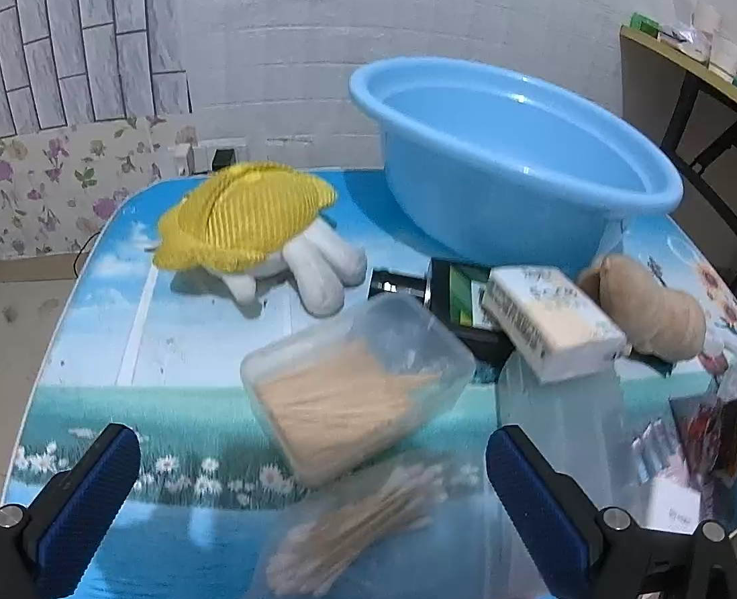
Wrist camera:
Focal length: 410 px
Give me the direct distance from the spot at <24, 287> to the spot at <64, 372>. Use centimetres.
111.8 centimetres
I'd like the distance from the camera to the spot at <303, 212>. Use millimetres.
223 millimetres
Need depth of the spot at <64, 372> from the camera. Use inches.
7.0 inches
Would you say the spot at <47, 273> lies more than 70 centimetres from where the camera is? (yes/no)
yes
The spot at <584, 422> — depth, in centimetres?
15.7 centimetres
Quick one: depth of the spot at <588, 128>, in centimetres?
30.9 centimetres
